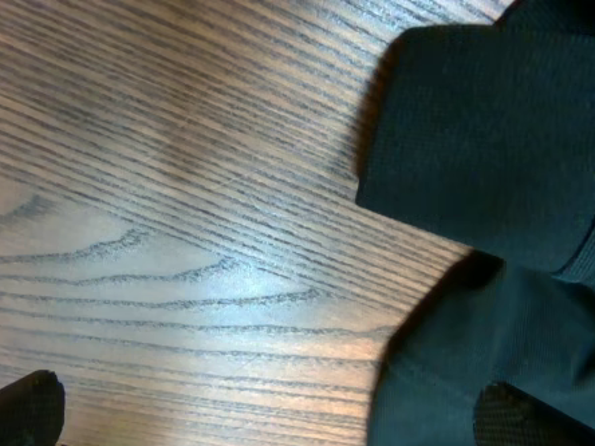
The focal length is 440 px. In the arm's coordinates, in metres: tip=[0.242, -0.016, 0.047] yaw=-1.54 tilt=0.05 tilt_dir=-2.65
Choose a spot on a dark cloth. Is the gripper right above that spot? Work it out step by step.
Dark cloth: at (534, 160)
Going straight down, the gripper lands at: (267, 259)
Offset right in the picture ≈ 0.070 m
Offset up in the picture ≈ 0.041 m
Picture right, in the arm's axes = (cos(yaw), sin(yaw)) = (cos(-1.54), sin(-1.54)) = (0.031, -1.000)
Picture up, in the arm's axes = (-sin(yaw), cos(yaw)) = (1.000, 0.031)
Move = offset right × picture right + offset up × picture up = 0.070 × (0.031, -1.000) + 0.041 × (1.000, 0.031) = (0.043, -0.069) m
New position = tip + move = (0.242, -0.016) + (0.043, -0.069) = (0.285, -0.085) m
Length of the move = √(0.043² + (-0.069)²) = 0.081 m
Lined up (within 0.02 m)? 0.081 ≥ 0.02, so no
